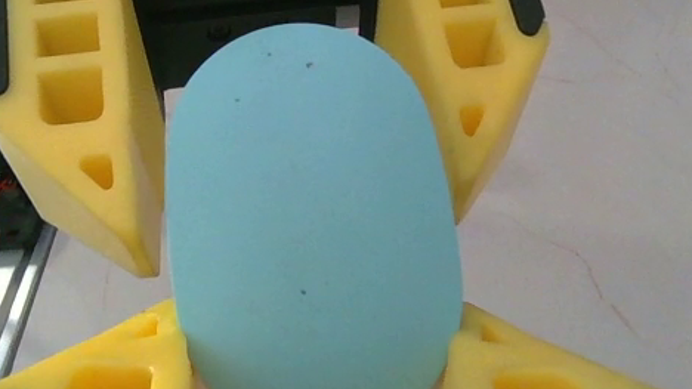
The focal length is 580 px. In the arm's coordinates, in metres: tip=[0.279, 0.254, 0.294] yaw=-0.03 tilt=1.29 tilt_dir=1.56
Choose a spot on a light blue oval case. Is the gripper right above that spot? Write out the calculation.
Light blue oval case: pixel (315, 274)
Going straight down, the gripper lands at: (323, 338)
Error right in the picture ~ 0.000 m
Error up in the picture ~ -0.004 m
Picture right, in the arm's axes = (cos(yaw), sin(yaw)) = (cos(-0.03), sin(-0.03)) = (1.000, -0.030)
Picture up, in the arm's axes = (-sin(yaw), cos(yaw)) = (0.030, 1.000)
Move = error right * picture right + error up * picture up = 0.000 * (1.000, -0.030) + (-0.004) * (0.030, 1.000) = (0.000, -0.004) m
Goal = tip + move = (0.279, 0.254) + (0.000, -0.004) = (0.279, 0.250) m
Distance to move = sqrt(0.000**2 + (-0.004)**2) = 0.004 m
Lined up (within 0.02 m)? 0.004 < 0.02, so yes
